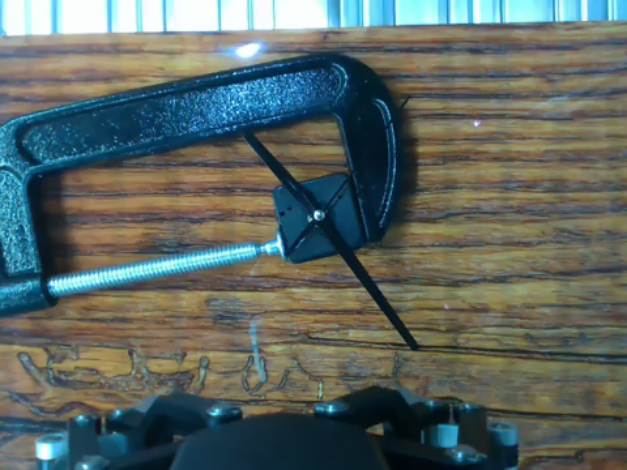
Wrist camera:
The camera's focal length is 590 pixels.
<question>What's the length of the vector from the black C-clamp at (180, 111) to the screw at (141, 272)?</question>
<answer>11.1 cm</answer>
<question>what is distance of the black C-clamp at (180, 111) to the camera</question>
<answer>39.6 cm</answer>
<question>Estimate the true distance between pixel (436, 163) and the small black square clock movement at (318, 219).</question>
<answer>10.1 cm</answer>
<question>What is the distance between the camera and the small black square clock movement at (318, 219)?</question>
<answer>38.2 cm</answer>
